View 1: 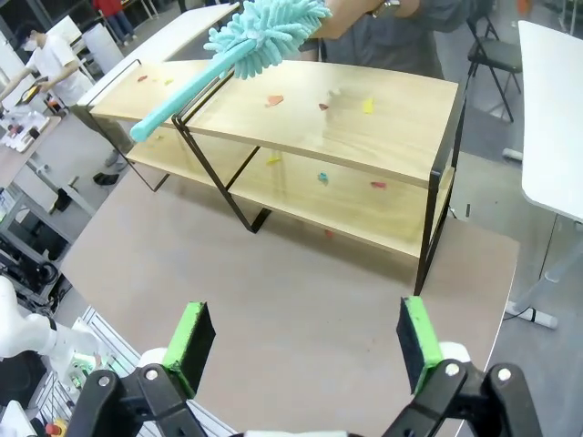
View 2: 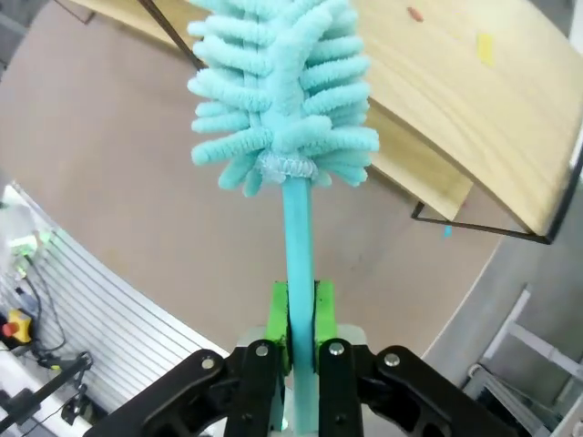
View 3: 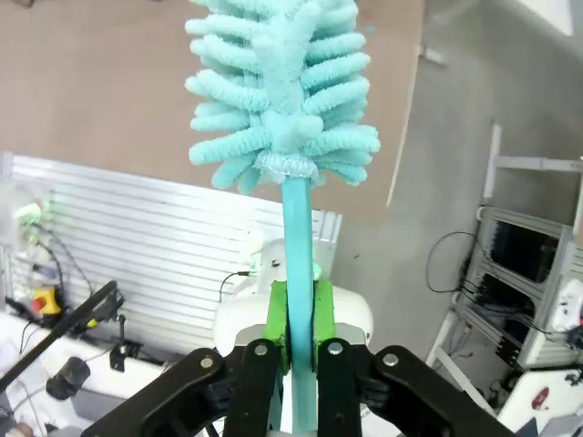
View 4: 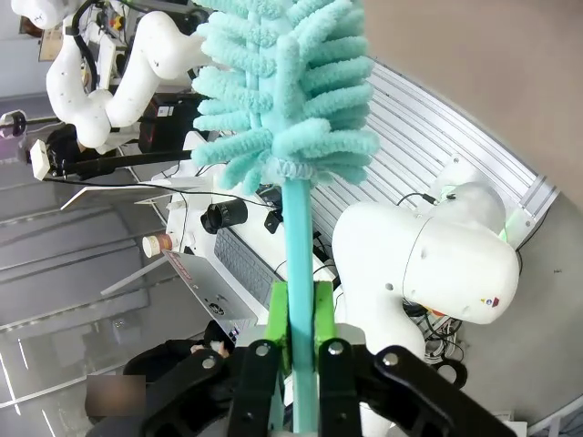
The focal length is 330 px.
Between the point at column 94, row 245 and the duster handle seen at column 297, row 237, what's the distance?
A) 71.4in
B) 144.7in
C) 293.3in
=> B)
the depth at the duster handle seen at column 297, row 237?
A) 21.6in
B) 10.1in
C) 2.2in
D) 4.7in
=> D)
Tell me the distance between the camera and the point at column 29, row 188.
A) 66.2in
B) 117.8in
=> B)
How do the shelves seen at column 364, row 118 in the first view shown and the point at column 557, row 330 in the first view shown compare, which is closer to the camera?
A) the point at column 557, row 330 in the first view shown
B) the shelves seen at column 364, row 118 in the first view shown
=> B)
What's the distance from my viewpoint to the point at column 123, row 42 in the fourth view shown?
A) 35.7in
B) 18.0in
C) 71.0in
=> C)
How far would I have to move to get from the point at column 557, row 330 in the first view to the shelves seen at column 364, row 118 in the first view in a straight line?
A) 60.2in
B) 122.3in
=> A)
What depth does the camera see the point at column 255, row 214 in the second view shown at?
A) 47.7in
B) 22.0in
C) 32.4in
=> B)
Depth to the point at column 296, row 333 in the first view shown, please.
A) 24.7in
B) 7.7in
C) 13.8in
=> A)
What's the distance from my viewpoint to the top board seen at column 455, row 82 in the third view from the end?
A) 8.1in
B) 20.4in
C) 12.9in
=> A)
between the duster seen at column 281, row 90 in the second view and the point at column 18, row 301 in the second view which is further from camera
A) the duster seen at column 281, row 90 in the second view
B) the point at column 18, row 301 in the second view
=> B)
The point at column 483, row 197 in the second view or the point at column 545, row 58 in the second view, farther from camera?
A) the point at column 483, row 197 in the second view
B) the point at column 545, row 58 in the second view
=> A)
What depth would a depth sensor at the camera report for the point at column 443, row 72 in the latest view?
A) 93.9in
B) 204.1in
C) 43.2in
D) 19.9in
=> D)
